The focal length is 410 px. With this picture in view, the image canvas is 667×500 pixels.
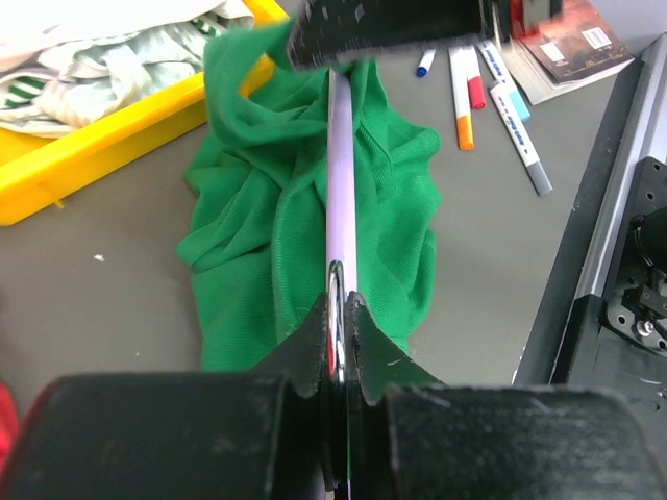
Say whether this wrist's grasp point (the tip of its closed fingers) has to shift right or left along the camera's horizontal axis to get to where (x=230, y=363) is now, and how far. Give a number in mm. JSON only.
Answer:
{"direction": "left", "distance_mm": 64}

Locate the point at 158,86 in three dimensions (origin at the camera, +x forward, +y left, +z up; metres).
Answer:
(0.266, 0.119, 0.108)

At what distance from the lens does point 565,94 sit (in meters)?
0.427

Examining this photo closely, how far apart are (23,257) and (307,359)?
0.262 meters

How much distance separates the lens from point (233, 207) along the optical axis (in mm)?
258

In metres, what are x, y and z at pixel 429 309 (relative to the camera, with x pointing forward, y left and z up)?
(0.312, -0.070, -0.045)

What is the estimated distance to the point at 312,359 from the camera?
0.281ft

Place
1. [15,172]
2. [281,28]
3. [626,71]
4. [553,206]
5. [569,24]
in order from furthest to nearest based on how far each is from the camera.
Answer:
[626,71], [569,24], [553,206], [15,172], [281,28]

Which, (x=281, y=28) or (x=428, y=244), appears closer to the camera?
(x=281, y=28)

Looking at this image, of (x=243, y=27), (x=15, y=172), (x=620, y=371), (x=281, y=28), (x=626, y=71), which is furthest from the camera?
(x=626, y=71)

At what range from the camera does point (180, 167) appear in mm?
303

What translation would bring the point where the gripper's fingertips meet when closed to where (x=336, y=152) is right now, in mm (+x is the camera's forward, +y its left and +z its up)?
(17, 2, 59)

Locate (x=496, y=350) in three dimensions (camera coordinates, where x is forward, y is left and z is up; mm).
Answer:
(315, -123, -78)

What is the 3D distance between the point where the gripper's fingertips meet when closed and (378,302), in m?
0.121

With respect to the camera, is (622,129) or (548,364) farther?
(622,129)

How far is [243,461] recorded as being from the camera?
1.18 inches

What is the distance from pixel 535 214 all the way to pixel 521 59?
161 millimetres

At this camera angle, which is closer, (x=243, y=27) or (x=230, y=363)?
(x=230, y=363)

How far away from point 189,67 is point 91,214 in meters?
0.122

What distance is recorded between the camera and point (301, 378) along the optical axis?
0.075 metres

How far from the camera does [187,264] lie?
262 mm

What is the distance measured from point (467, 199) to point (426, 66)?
0.137m

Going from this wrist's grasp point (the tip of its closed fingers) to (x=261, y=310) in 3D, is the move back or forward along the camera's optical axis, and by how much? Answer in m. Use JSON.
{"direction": "forward", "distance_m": 0.095}

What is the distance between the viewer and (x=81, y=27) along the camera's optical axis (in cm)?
24.2

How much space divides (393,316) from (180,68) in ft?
0.722

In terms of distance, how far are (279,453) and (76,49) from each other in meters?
0.287

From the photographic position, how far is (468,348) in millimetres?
310
